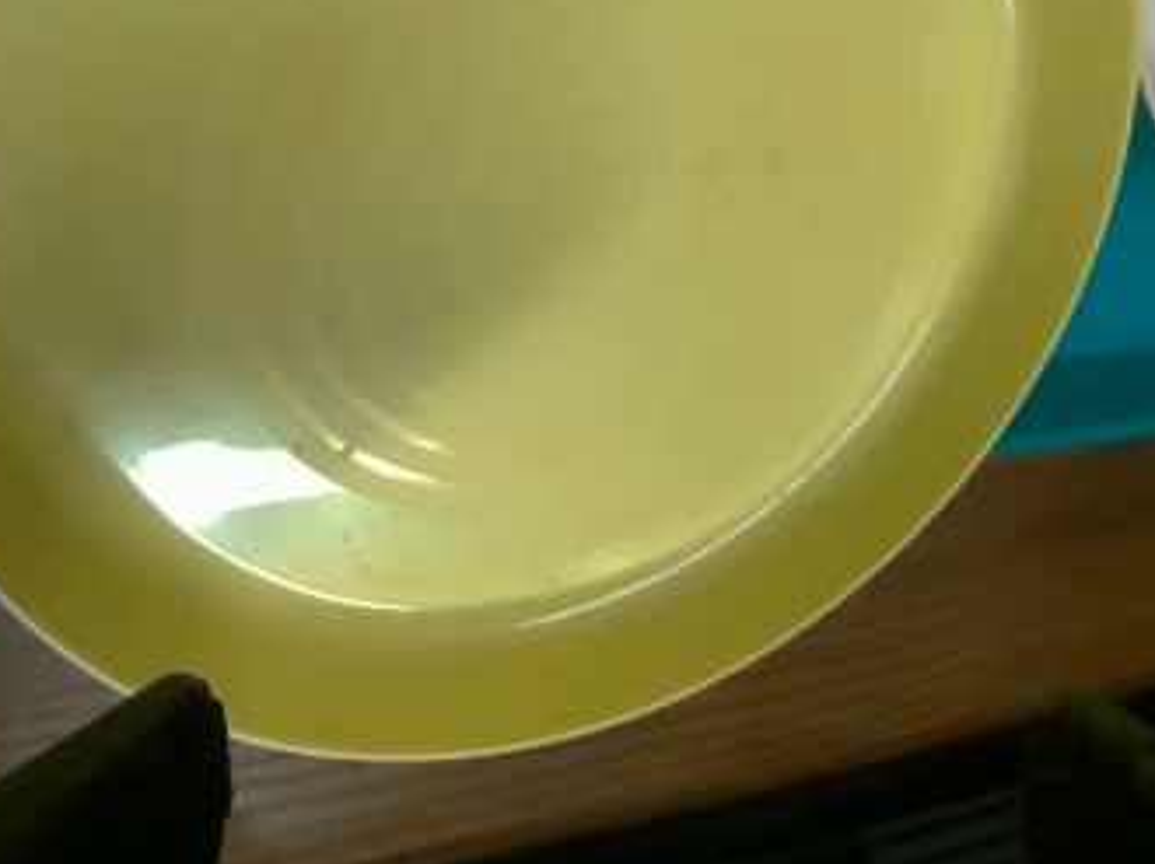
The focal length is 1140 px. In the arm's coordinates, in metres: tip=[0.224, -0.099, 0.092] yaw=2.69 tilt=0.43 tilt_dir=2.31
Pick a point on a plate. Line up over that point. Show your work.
Plate: at (470, 229)
Where the gripper would land: (374, 218)
Error right in the picture ≈ 0.014 m
Error up in the picture ≈ -0.004 m
Picture right, in the arm's axes = (cos(yaw), sin(yaw)) = (cos(2.69), sin(2.69)) = (-0.900, 0.436)
Picture up, in the arm's axes = (-sin(yaw), cos(yaw)) = (-0.436, -0.900)
Move = error right · picture right + error up · picture up = 0.014 · (-0.900, 0.436) + (-0.004) · (-0.436, -0.900) = (-0.011, 0.010) m
Goal = tip + move = (0.224, -0.099) + (-0.011, 0.010) = (0.213, -0.089) m
Distance to move = √((-0.011)² + 0.010²) = 0.015 m
Lined up already (within 0.02 m)? 0.015 < 0.02, so yes
